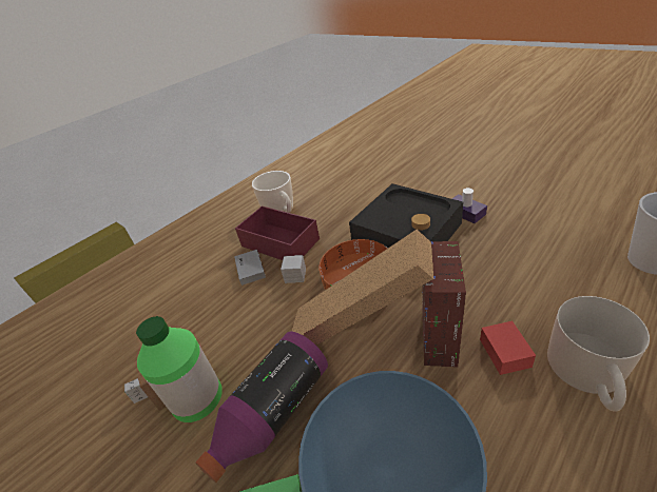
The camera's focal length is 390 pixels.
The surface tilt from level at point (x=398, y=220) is 0 deg.
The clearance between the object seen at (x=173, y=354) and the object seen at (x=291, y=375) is 4 cm.
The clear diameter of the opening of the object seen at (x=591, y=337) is 9 cm.
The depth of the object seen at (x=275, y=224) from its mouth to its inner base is 4 cm.
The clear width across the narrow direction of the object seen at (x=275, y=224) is 7 cm.
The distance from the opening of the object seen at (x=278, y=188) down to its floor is 6 cm.
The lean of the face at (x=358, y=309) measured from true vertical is 1 deg.
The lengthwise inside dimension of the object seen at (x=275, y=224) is 13 cm.
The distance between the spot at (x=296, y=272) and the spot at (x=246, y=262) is 11 cm.
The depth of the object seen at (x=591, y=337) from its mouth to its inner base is 7 cm.
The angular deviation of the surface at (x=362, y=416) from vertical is 49 deg.
